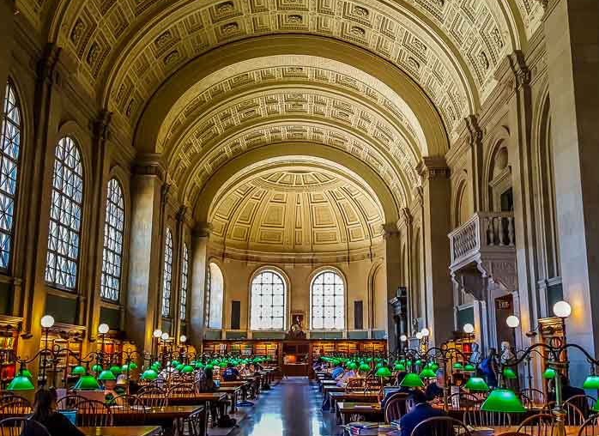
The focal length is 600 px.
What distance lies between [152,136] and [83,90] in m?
5.17

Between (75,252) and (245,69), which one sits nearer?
(75,252)

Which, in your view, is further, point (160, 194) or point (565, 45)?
point (160, 194)

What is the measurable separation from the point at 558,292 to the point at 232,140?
1987 cm

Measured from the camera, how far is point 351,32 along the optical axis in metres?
22.4

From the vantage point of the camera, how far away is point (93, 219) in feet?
59.3

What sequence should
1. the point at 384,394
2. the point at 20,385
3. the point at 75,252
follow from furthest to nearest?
the point at 75,252
the point at 384,394
the point at 20,385

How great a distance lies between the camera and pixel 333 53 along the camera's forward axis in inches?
916

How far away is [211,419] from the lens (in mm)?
14772

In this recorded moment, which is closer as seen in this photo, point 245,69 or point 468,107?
point 468,107

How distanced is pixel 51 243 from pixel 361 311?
25889mm

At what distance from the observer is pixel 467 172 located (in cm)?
2012

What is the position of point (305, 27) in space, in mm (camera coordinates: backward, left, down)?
(-22872, -241, -7208)

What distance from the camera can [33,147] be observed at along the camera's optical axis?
1409 cm

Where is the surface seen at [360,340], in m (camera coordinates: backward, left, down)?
(-36.86, -3.70, 7.48)

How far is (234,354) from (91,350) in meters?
16.4

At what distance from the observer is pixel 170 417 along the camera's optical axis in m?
8.85

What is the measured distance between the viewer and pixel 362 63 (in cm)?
2311

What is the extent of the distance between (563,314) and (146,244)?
52.5 ft

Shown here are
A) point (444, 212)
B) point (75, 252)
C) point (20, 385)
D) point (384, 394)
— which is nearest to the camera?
point (20, 385)

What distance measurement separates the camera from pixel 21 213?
13598 millimetres

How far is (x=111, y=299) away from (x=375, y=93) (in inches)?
515

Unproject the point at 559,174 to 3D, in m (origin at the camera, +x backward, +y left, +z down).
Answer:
(-11.24, -4.81, -0.80)
